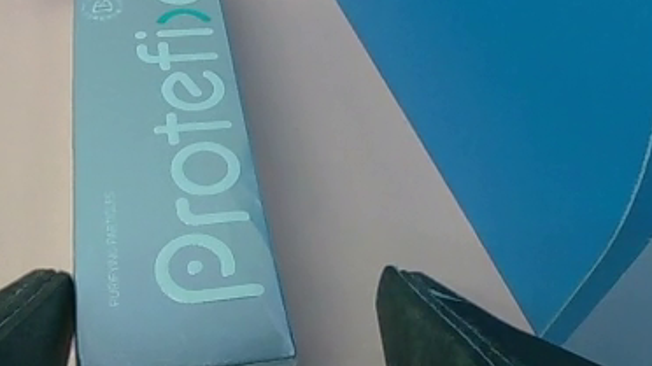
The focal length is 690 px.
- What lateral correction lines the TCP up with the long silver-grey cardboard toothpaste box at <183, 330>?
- 0.6 centimeters left
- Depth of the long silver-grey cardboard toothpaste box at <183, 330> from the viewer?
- 13.5 centimeters
